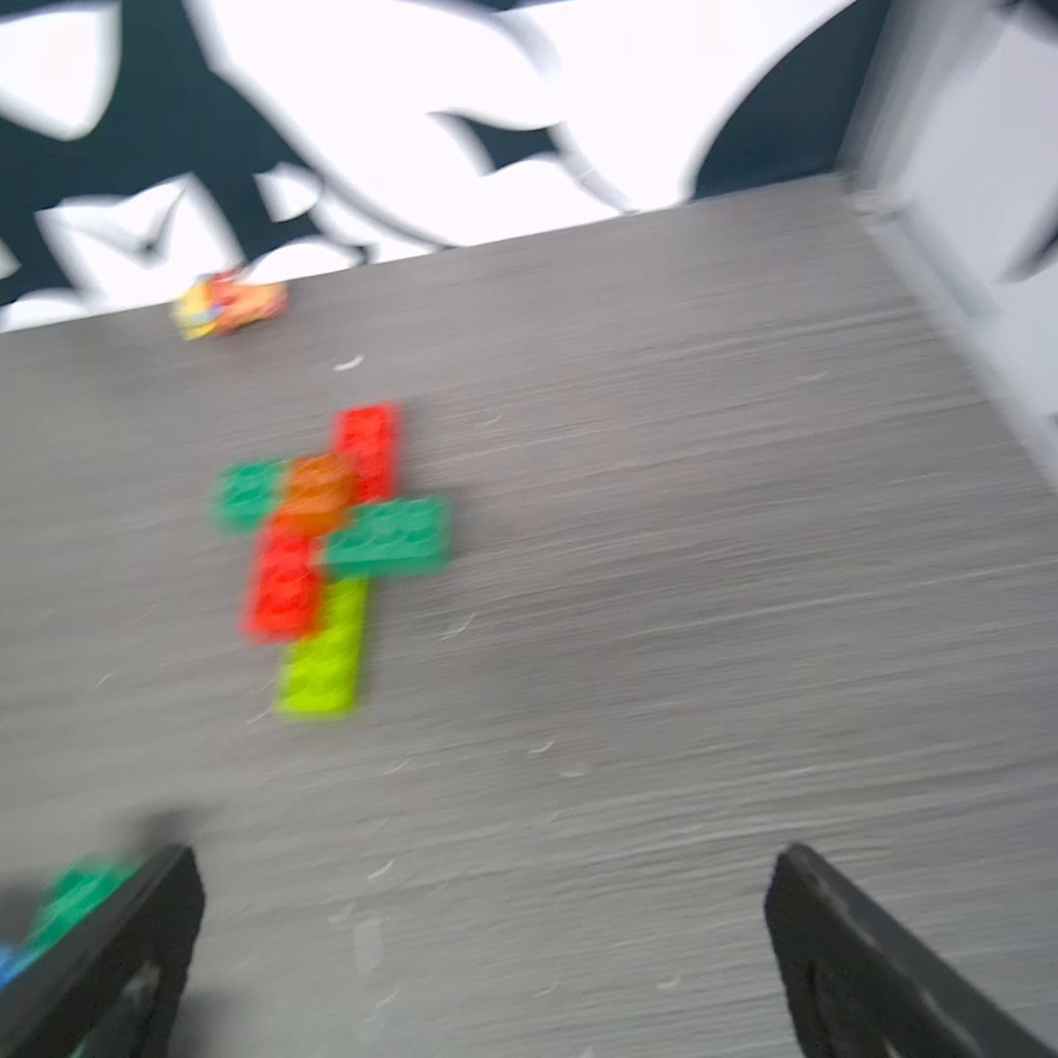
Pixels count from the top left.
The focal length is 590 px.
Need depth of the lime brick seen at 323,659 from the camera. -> 29.4 centimetres
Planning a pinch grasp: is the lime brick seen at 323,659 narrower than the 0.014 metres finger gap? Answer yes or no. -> no
